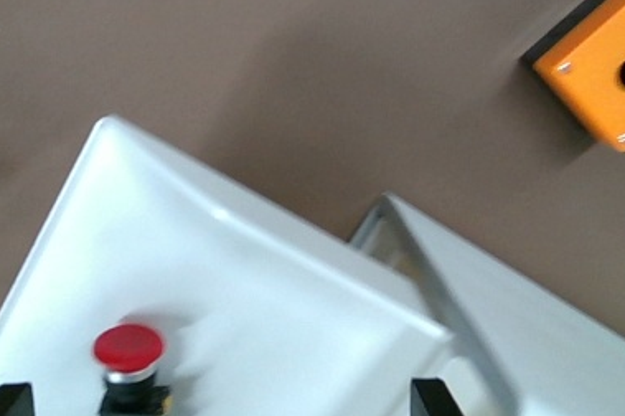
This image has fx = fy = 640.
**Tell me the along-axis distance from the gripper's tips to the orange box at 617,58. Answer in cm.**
25.3

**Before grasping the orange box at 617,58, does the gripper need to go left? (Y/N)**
N

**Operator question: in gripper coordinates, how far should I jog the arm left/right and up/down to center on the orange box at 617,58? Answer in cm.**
right: 24.0, up: 9.5

